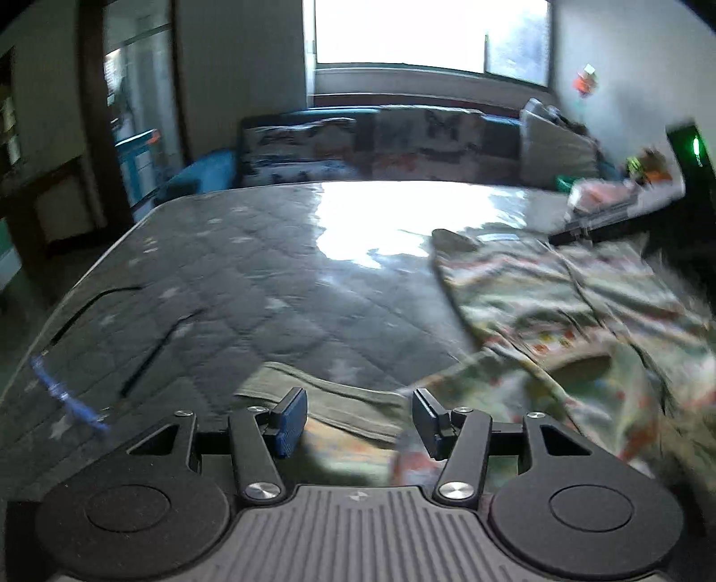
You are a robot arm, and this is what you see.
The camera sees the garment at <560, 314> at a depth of 27 cm.
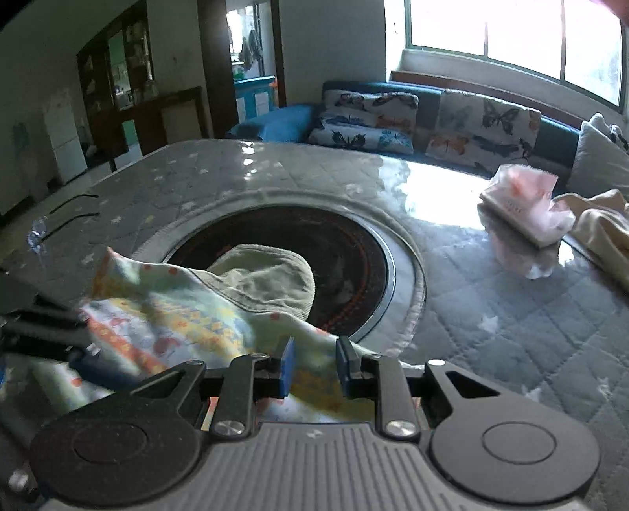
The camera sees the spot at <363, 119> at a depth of 157 cm.
